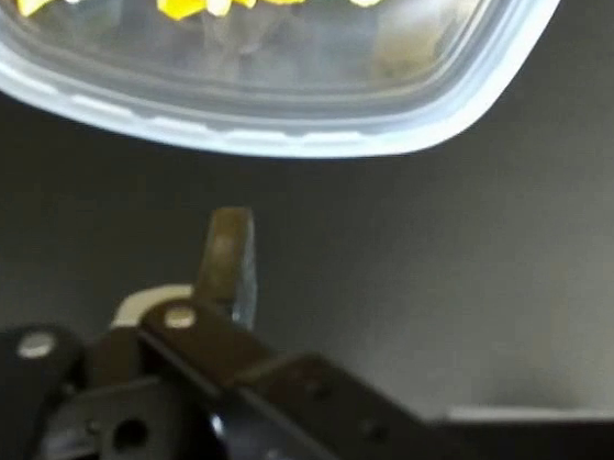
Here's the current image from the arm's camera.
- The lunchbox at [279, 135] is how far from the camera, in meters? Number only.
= 0.248
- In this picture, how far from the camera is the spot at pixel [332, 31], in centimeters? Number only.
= 26.7
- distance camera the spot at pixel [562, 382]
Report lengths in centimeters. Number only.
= 43.7
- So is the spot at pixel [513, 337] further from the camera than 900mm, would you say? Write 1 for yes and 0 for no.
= 0
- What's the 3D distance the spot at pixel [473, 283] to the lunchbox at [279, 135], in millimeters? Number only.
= 164
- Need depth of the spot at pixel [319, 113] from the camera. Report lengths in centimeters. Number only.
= 25.0
